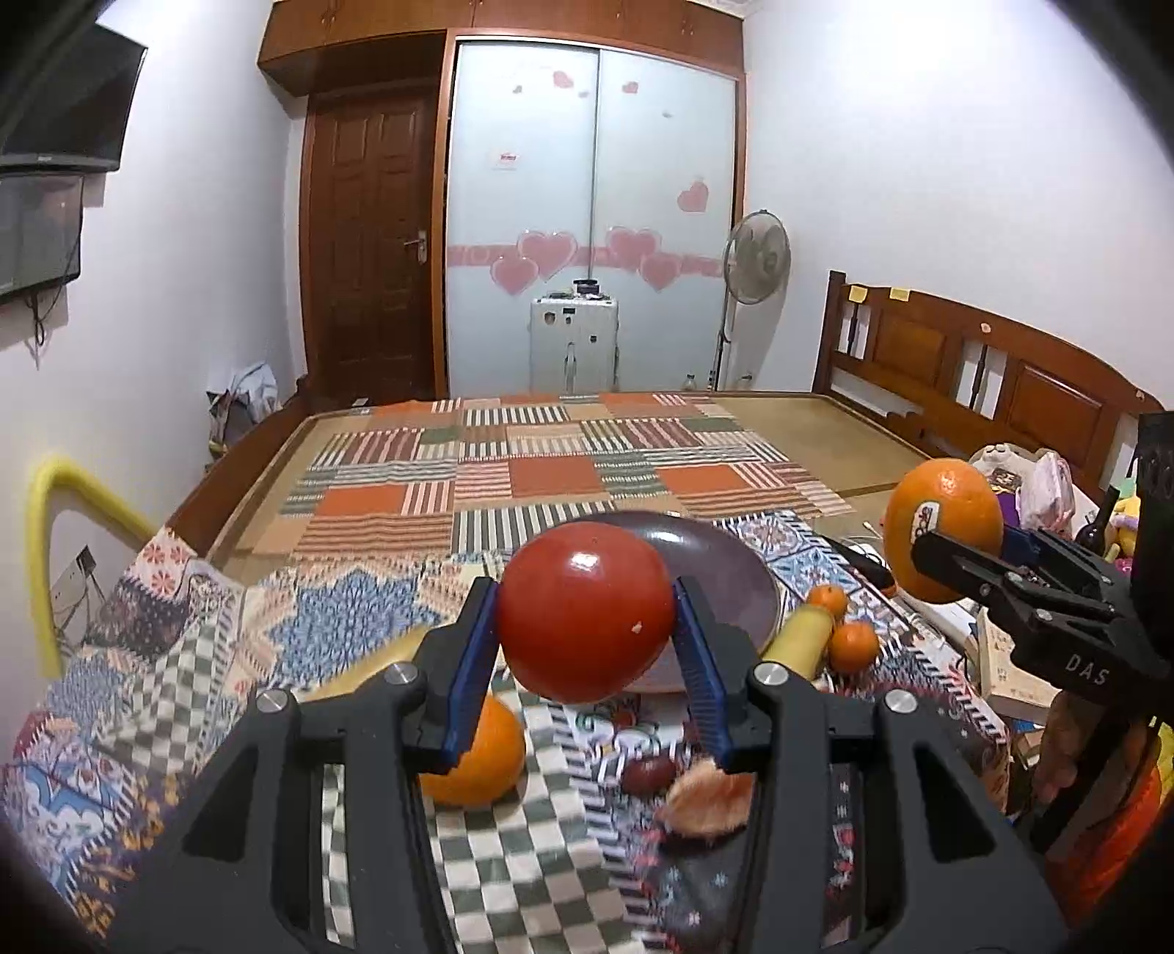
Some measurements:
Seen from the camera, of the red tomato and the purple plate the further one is the purple plate.
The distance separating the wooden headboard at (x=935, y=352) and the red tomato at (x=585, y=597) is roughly 1556 millimeters.
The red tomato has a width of 44 millimeters.
